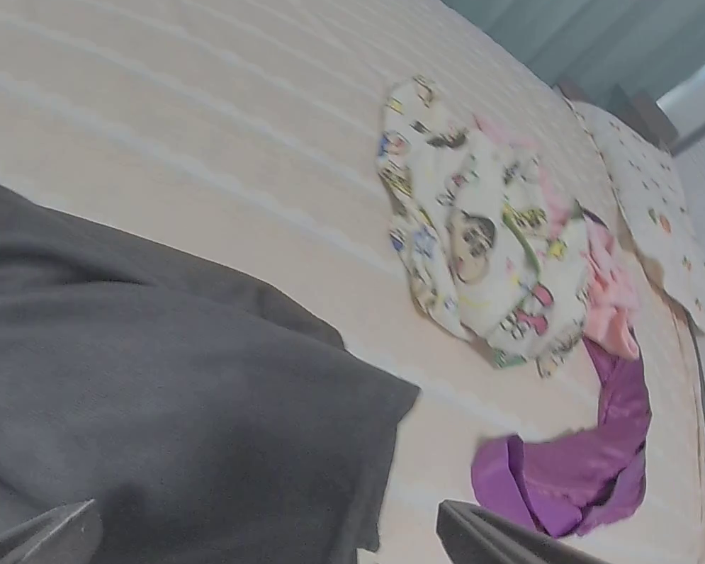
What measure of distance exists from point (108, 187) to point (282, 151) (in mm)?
139

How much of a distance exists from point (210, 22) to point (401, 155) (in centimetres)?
24.3

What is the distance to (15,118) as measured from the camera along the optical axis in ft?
0.576

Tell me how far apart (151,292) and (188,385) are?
0.162 feet

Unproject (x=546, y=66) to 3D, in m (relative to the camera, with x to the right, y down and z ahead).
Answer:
(0.815, -0.872, 1.365)

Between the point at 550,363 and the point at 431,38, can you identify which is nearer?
the point at 550,363

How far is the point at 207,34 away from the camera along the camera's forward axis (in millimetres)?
317

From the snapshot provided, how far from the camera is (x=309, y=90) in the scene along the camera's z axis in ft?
1.150

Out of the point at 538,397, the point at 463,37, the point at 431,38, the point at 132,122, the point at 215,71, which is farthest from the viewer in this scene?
the point at 463,37

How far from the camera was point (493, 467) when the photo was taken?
237 millimetres

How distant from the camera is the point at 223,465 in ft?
0.484

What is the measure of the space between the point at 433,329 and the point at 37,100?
0.342 m

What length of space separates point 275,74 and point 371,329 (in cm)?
26.3

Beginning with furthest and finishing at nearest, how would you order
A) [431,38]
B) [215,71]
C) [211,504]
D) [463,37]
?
[463,37] > [431,38] > [215,71] > [211,504]

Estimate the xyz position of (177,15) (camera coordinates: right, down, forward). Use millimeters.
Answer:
(-161, -283, 310)

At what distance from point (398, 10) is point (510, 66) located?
0.414 metres

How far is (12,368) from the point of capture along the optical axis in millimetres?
111

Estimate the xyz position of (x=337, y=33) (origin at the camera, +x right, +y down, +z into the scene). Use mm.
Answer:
(-5, -332, 455)

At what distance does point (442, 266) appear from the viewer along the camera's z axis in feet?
0.920

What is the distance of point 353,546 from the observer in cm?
16.1

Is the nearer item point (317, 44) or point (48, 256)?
point (48, 256)

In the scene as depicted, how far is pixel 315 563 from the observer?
5.81 inches

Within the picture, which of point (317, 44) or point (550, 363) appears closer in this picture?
point (550, 363)
